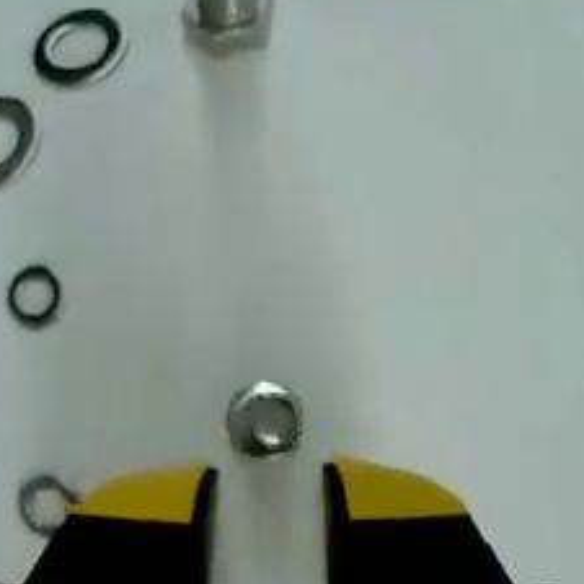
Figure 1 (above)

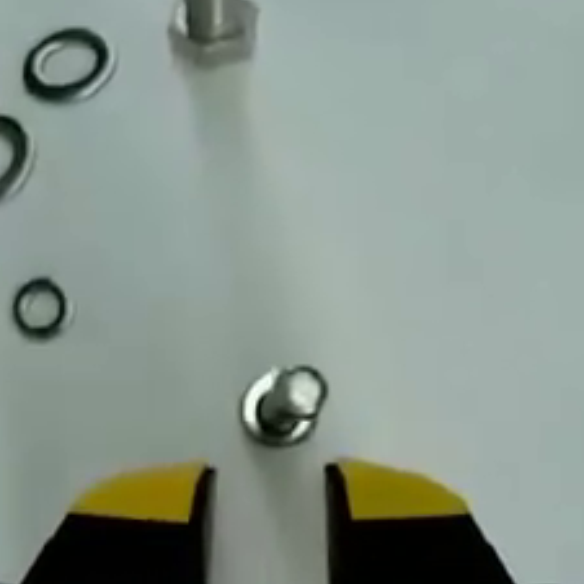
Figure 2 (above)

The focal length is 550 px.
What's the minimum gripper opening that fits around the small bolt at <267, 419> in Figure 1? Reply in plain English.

A grasp on the small bolt at <267, 419> in Figure 1 requires a jaw opening of about 0.8 in.

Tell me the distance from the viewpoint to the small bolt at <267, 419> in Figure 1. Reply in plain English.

The camera sees the small bolt at <267, 419> in Figure 1 at a depth of 5.5 in.

